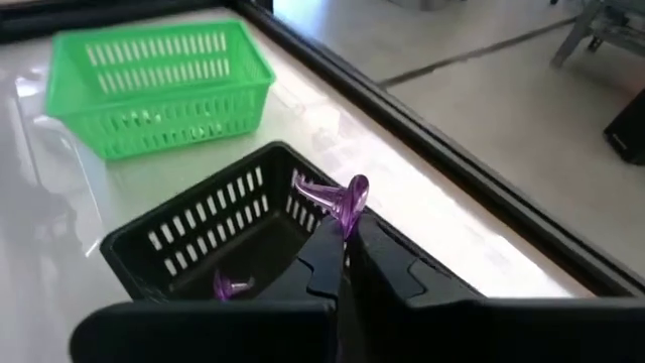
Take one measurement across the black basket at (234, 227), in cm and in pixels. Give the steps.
Real span ≈ 11.0 cm
Opposite edges: (130, 294), (331, 180)
Span in the image = √((331 - 130)² + (294 - 180)²) = 231 px
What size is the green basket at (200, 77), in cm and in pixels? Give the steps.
Real span ≈ 14.8 cm
Opposite edges: (46, 99), (273, 79)
Span in the image = √((273 - 46)² + (99 - 79)²) = 228 px
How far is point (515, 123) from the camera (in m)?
1.817
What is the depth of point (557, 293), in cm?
21.3
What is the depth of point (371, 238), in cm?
8.8
